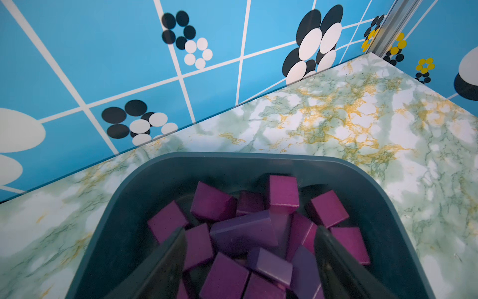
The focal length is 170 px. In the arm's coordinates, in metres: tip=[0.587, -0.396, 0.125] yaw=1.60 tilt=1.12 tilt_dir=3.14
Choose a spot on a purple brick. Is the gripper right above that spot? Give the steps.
Purple brick: at (243, 233)
Going straight down, the gripper lands at: (242, 251)
Error right in the picture ≈ 0.000 m
Error up in the picture ≈ 0.013 m
Picture right, in the arm's axes = (cos(yaw), sin(yaw)) = (cos(1.60), sin(1.60)) = (-0.029, 1.000)
Picture up, in the arm's axes = (-sin(yaw), cos(yaw)) = (-1.000, -0.029)
Move = error right × picture right + error up × picture up = 0.000 × (-0.029, 1.000) + 0.013 × (-1.000, -0.029) = (-0.013, 0.000) m
New position = tip + move = (0.587, -0.396) + (-0.013, 0.000) = (0.574, -0.396) m
Length of the move = √((-0.013)² + 0.000²) = 0.013 m
Lined up (within 0.02 m)? 0.013 < 0.02, so yes
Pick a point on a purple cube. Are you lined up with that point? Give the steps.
Purple cube: at (213, 207)
Going straight down, the gripper lands at: (242, 251)
Error right in the picture ≈ -0.030 m
Error up in the picture ≈ 0.036 m
Picture right, in the arm's axes = (cos(yaw), sin(yaw)) = (cos(1.60), sin(1.60)) = (-0.029, 1.000)
Picture up, in the arm's axes = (-sin(yaw), cos(yaw)) = (-1.000, -0.029)
Move = error right × picture right + error up × picture up = -0.030 × (-0.029, 1.000) + 0.036 × (-1.000, -0.029) = (-0.035, -0.031) m
New position = tip + move = (0.587, -0.396) + (-0.035, -0.031) = (0.552, -0.427) m
Length of the move = √((-0.035)² + (-0.031)²) = 0.047 m
Lined up (within 0.02 m)? 0.047 ≥ 0.02, so no
